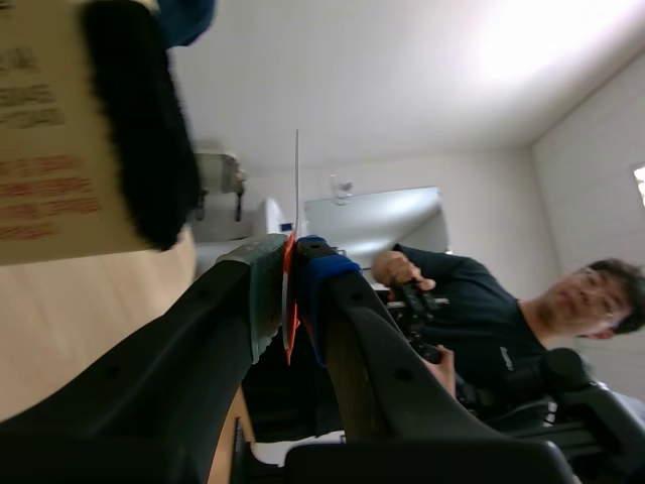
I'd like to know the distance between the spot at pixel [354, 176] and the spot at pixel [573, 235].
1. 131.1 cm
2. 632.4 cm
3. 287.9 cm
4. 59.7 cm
1
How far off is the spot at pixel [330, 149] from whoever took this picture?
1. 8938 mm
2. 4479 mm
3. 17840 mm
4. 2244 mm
4
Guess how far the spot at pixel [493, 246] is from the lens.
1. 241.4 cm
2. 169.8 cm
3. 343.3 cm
1
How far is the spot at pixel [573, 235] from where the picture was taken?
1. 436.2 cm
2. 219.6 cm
2
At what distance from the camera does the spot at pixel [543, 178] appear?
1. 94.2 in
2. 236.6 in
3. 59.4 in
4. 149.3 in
1
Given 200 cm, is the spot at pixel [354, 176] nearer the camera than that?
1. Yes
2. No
2
